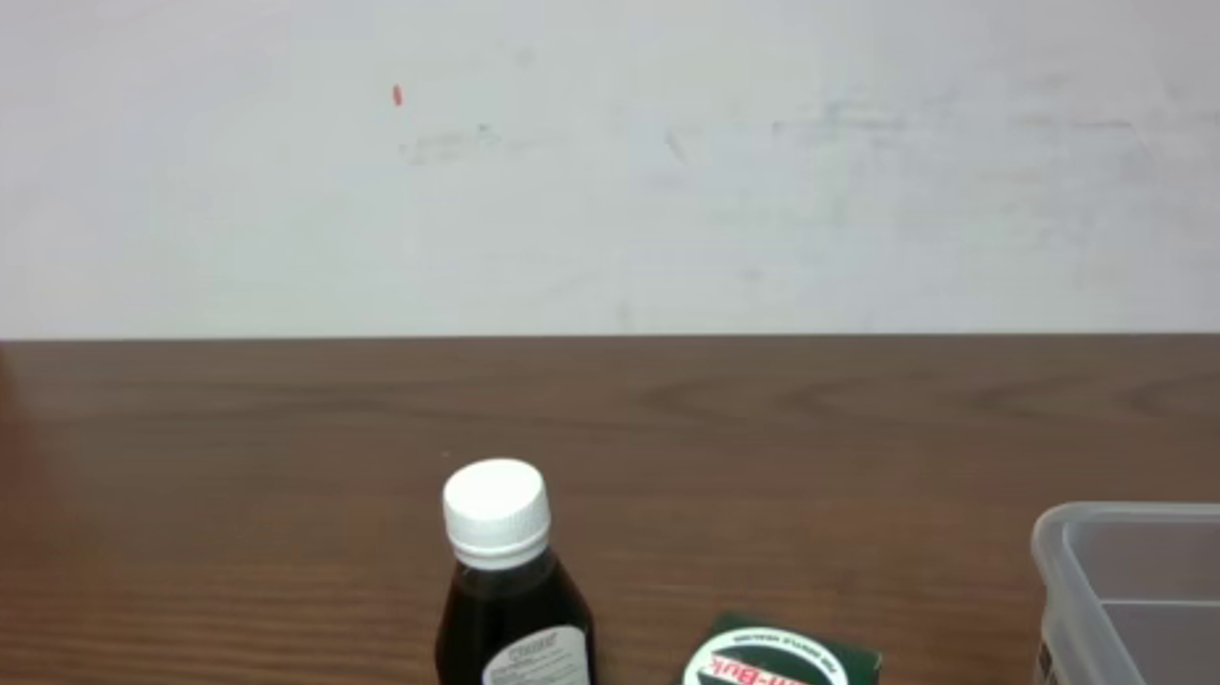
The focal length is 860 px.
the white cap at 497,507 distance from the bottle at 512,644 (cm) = 4
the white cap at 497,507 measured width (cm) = 3
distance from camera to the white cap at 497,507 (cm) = 24
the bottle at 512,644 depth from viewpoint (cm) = 26
